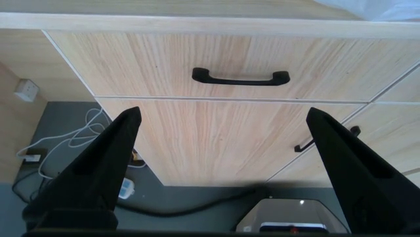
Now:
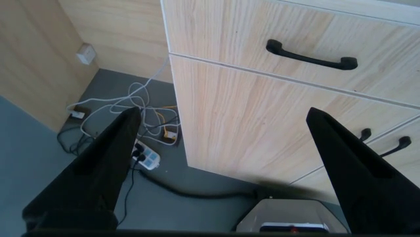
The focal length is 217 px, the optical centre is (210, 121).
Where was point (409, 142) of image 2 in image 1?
[359, 130]
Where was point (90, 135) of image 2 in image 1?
[51, 177]
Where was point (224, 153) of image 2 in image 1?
[194, 169]
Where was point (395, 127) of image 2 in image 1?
[343, 120]
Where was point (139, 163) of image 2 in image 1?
hidden
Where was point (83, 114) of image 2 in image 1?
[38, 156]
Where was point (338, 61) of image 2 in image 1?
[271, 77]
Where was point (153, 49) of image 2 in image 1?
hidden
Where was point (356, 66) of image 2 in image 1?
[289, 79]
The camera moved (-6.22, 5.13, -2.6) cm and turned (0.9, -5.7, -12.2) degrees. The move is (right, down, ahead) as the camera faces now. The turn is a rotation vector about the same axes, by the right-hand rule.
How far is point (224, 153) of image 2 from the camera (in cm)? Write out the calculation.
Same point in image 1: (194, 169)
Lens distortion: small
Without the rotation = (194, 169) rotated by (-0.9, 5.7, 12.2) degrees = (205, 170)
Parallax in x = 205 − 224 = -19 px
Pixels from centre = 205 − 210 = -5 px
Depth = (focal length × move right − pixels from centre × move ahead) / parallax = (217 × (-6.22) − (-5) × (-2.6)) / (-19) = (-1349.74 − 13) / (-19) = -1362.74 / (-19) = 71.7 cm
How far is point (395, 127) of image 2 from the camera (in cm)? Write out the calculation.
Same point in image 1: (343, 120)
Lens distortion: small
Without the rotation = (343, 120) rotated by (-0.9, 5.7, 12.2) degrees = (371, 156)
Parallax in y = 156 − 127 = 29 px
Pixels from centre = 156 − 121 = 35 px
Depth = (focal length × move down − pixels from centre × move ahead) / parallax = (217 × 5.13 − 35 × (-2.6)) / 29 = (1113.21 − (-91)) / 29 = 1204.21 / 29 = 41.5 cm
